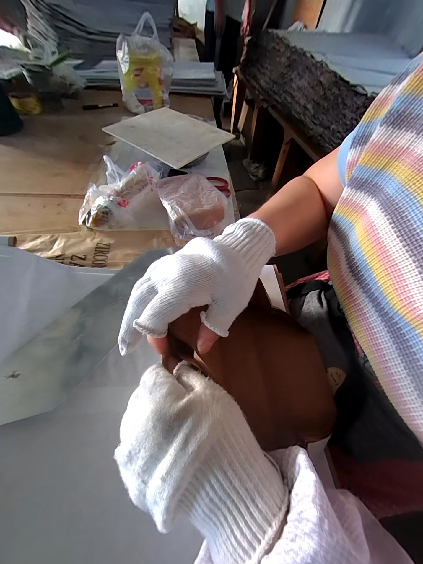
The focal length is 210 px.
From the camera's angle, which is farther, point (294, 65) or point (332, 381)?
point (294, 65)

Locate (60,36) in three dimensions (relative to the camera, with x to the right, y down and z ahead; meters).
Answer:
(-1.036, -1.689, 1.424)

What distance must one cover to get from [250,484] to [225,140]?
673 millimetres

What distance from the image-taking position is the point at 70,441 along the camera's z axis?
22.4 centimetres

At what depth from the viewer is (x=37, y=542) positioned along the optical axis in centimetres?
18.3

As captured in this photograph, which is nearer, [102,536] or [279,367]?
[102,536]

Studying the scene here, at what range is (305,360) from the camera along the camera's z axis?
0.287 meters

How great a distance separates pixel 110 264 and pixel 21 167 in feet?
1.641

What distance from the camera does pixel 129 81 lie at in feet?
2.562

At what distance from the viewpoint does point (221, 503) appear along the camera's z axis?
0.120 m

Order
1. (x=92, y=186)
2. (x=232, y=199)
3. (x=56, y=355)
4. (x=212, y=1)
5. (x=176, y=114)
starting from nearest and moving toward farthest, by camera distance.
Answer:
(x=56, y=355) < (x=92, y=186) < (x=232, y=199) < (x=176, y=114) < (x=212, y=1)

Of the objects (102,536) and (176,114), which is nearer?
(102,536)

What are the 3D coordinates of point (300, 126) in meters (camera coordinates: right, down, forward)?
(0.471, -0.822, 1.093)

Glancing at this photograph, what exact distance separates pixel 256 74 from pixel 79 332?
2.031 metres

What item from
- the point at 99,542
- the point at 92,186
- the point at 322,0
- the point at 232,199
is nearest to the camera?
the point at 99,542

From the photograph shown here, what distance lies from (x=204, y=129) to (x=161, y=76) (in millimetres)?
440

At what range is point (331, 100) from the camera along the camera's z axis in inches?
37.33

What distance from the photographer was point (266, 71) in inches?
55.73

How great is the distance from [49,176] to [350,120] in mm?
1134

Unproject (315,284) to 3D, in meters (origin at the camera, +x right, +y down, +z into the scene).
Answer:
(0.173, 0.004, 0.344)

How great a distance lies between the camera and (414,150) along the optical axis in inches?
6.96

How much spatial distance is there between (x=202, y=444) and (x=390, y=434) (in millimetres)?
228

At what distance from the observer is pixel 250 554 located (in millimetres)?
111
